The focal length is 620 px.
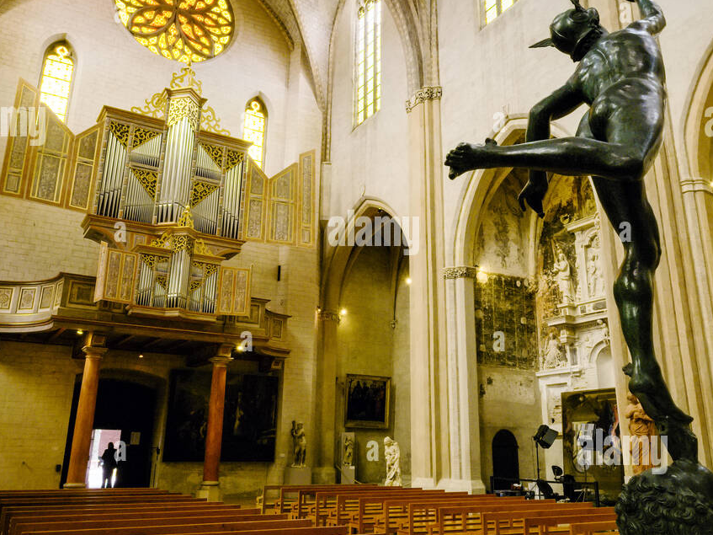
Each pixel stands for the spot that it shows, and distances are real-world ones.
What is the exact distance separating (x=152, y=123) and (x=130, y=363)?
19.0ft

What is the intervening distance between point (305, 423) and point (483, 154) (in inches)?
592

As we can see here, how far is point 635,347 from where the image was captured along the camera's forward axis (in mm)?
2798

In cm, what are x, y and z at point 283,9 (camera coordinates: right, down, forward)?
(-227, -806, 1948)

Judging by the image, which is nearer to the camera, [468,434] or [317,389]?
[468,434]

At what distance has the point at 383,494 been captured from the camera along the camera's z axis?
8329mm

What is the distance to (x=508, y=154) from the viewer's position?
7.76 ft

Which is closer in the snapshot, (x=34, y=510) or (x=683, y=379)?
(x=34, y=510)

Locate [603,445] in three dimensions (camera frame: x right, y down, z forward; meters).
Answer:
(5.31, 3.80, 13.07)

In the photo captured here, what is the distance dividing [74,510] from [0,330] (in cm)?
878

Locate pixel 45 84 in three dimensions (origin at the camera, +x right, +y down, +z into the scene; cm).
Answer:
(-790, -464, 1598)

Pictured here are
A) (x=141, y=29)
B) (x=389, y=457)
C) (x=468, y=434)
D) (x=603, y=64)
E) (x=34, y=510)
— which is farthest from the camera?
(x=141, y=29)

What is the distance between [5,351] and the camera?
13.7 m

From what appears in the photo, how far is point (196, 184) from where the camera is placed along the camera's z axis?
47.5ft

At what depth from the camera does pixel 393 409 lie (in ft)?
60.4

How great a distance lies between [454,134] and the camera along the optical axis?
13.5 meters

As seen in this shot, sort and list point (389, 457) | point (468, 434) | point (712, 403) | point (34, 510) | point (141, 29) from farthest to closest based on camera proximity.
point (141, 29) → point (389, 457) → point (468, 434) → point (712, 403) → point (34, 510)

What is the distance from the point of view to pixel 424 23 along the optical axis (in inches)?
579

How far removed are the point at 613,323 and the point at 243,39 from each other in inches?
584

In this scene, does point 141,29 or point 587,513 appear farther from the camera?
point 141,29

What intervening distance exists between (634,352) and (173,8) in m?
18.8

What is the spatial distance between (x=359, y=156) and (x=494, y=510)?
12057 mm

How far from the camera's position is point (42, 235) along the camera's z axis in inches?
579
